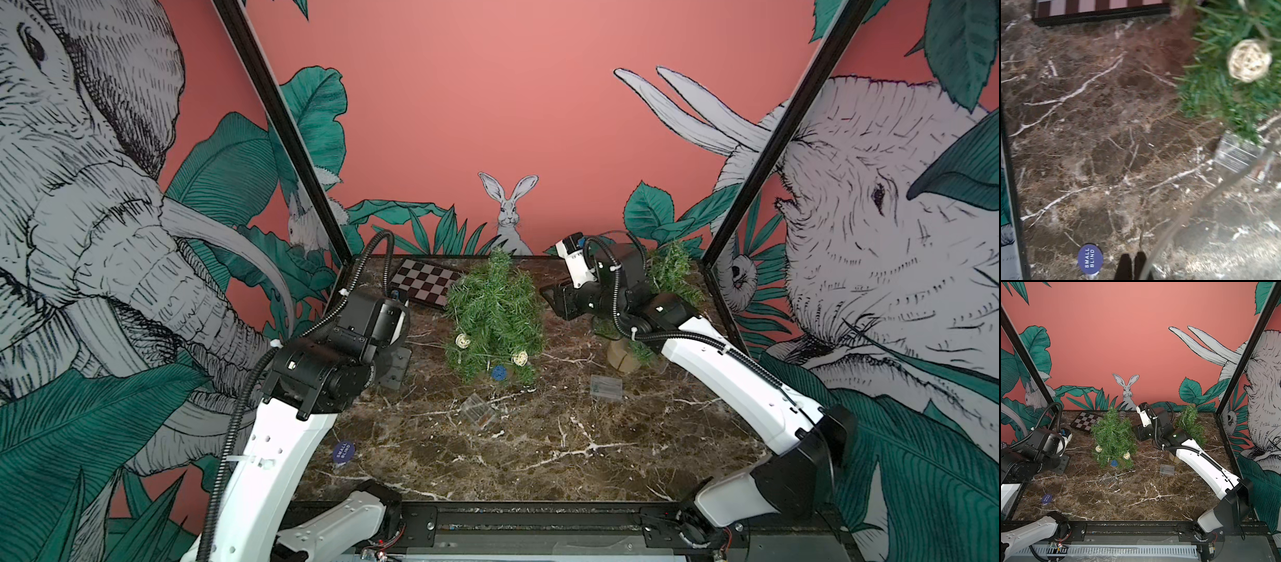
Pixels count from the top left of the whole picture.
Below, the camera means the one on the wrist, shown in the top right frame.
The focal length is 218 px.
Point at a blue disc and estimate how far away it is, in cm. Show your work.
Pixel: (1090, 259)
Endpoints: (1077, 259), (1103, 259)
Apparent size = 1103 - 1077 = 26 px
Physical size ~ 4.8 cm
Distance = focal length * physical size / apparent size = 218 * 4.8 / 26 = 40.2 cm
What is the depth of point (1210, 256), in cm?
34.5
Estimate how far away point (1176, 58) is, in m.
0.40
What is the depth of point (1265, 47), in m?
0.15
